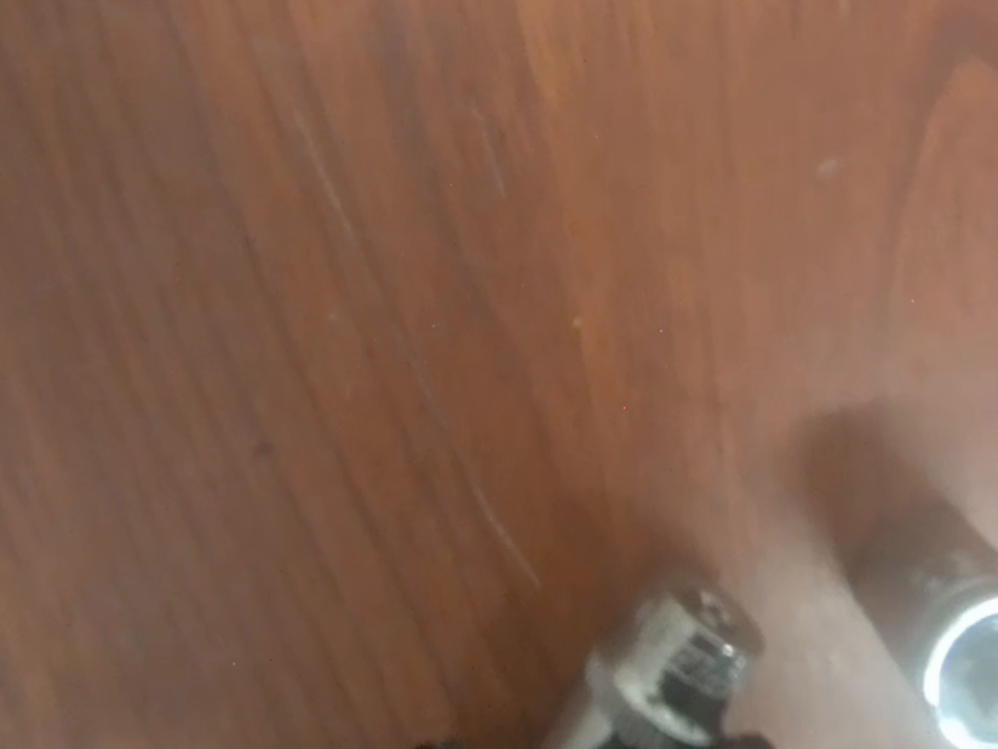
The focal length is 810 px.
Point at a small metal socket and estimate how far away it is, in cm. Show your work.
Position in the image: (632, 741)
Endpoints: (583, 679), (715, 745)
Span in pixels = √((715 − 583)² + (745 − 679)²) = 148 px
Real span ≈ 1.6 cm
Depth = focal length × real span ÷ span in pixels = 810 × 1.6 ÷ 148 = 8.8 cm
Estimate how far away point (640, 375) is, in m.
0.095
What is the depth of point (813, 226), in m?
0.093
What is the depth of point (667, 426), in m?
0.096
